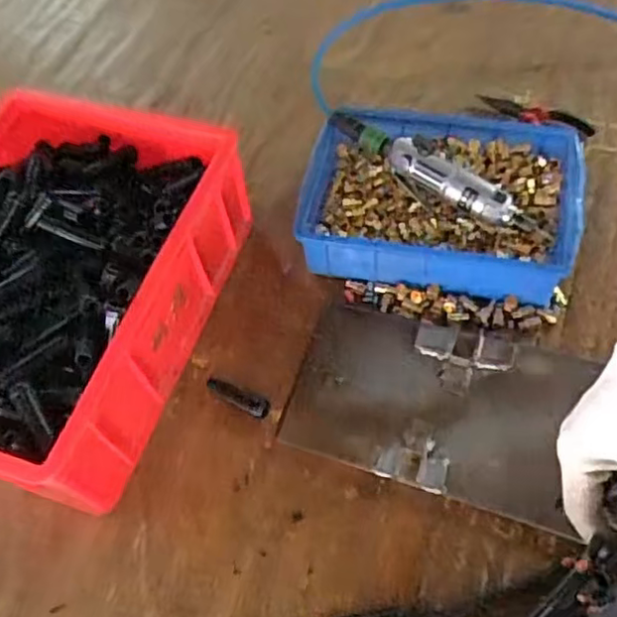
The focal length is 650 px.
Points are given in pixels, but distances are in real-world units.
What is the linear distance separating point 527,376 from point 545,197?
0.657 feet

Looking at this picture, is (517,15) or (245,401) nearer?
(245,401)

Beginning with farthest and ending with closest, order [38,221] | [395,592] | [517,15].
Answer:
[517,15]
[38,221]
[395,592]

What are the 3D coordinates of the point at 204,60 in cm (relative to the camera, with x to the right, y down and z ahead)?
(-16.3, -39.0, 101.4)

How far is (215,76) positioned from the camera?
3.374ft

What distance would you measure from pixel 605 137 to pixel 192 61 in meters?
0.612

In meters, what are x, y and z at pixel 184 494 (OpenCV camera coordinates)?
(-0.125, 0.187, 0.650)

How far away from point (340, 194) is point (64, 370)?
366mm

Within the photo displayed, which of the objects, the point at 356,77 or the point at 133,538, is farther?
the point at 356,77

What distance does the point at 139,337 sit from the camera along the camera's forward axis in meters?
0.630

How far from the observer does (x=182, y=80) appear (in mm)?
1010

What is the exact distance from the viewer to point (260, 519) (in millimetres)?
634

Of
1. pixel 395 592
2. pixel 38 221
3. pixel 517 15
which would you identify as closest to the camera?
pixel 395 592

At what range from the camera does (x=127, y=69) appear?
1.033 m

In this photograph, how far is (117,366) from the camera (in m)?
0.598

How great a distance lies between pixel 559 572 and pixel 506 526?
0.057 m

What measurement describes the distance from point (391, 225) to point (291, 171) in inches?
8.71

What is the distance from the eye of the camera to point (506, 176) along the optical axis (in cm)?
74.1

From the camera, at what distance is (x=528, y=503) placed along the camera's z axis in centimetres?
59.8

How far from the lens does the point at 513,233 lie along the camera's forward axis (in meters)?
0.695

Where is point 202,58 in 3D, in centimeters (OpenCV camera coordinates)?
(-16.5, -39.2, 101.3)

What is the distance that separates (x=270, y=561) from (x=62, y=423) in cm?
23.1

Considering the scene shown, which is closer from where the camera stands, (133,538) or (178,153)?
(133,538)
